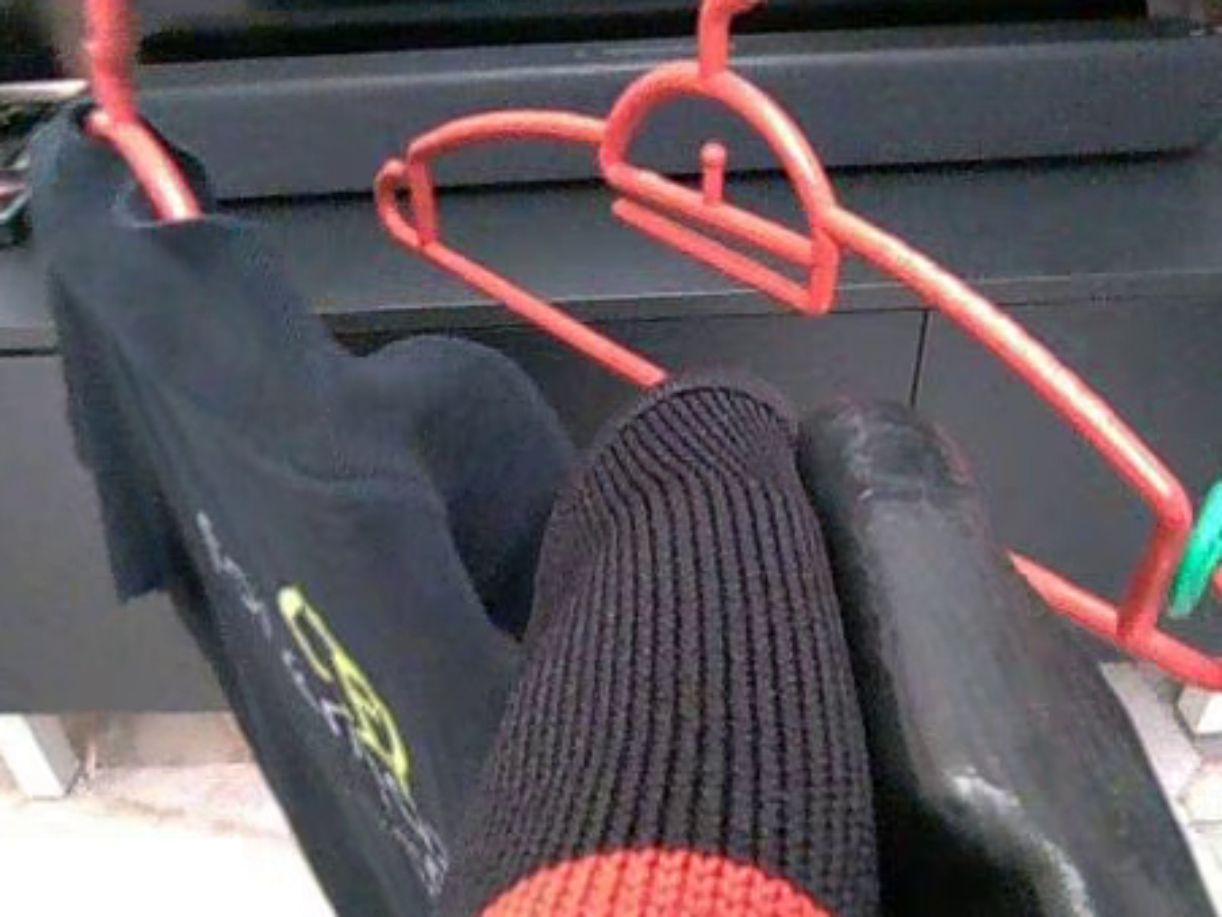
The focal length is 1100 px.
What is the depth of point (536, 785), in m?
0.061
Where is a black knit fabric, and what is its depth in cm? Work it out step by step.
Pixel: (682, 718)
Endpoints: (504, 724), (871, 834)
Apparent size = √((871 - 504)² + (834 - 724)²) = 383 px
Actual size ≈ 2.2 cm
Distance from the camera = focal length · actual size / apparent size = 1100 · 2.2 / 383 = 6.3 cm
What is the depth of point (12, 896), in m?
1.011
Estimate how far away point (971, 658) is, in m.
0.064
